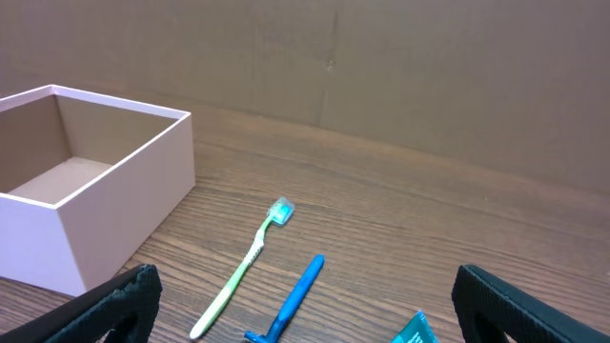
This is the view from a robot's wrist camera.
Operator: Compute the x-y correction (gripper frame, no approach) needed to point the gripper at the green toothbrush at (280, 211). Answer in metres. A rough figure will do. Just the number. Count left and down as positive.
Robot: [0.03, 0.13]
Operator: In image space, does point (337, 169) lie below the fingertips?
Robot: no
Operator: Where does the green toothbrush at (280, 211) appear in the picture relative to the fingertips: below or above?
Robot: above
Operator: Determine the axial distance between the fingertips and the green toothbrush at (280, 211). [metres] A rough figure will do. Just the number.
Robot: 0.25
